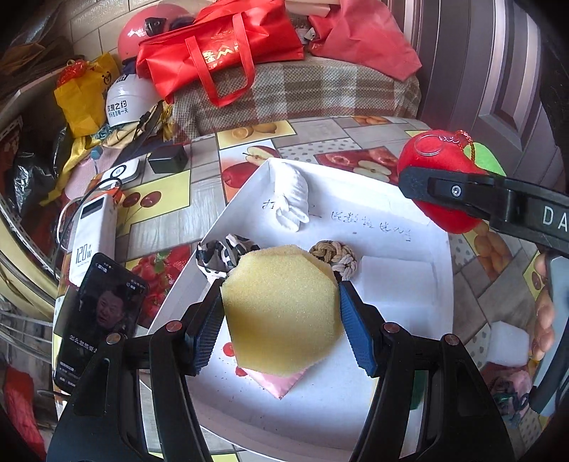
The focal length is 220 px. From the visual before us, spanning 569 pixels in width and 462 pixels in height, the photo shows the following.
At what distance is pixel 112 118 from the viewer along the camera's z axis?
1.483ft

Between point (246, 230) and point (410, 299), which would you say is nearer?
point (410, 299)

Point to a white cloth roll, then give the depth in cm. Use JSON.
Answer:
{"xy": [292, 195], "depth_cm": 24.7}

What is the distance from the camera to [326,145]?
0.392m

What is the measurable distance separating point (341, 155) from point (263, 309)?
0.344 meters

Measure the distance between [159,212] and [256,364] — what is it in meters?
0.283

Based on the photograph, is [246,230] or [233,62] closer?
[246,230]

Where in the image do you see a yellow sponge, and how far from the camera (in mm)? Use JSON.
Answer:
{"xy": [281, 306], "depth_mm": 98}

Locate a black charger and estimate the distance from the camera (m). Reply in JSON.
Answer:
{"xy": [167, 160], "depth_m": 0.332}

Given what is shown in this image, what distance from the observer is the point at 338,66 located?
1.446 ft

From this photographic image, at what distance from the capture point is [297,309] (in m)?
0.098

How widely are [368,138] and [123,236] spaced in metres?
0.490

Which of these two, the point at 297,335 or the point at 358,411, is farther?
the point at 358,411

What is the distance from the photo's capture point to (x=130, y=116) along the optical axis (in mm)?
465

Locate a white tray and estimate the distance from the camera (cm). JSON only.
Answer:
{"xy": [384, 199], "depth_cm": 27.0}

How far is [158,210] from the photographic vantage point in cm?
30.0

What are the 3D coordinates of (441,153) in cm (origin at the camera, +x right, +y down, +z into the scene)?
(8.5, -4.2, 8.9)

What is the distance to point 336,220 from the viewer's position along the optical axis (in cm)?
27.1

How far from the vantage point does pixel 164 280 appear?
22.9 cm

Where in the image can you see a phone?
(100,320)

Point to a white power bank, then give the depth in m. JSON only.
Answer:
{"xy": [92, 235], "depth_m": 0.223}

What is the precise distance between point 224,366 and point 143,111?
26.61 inches

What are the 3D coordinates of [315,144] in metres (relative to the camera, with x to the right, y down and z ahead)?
(0.067, -0.169, 0.393)
